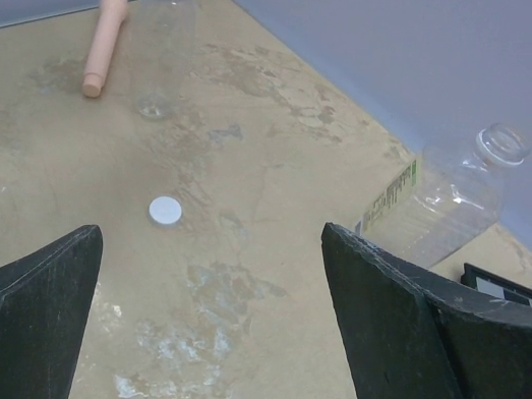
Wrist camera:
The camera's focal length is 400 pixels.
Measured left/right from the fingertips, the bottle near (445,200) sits 213 mm right.
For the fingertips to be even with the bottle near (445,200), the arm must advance 141 mm.
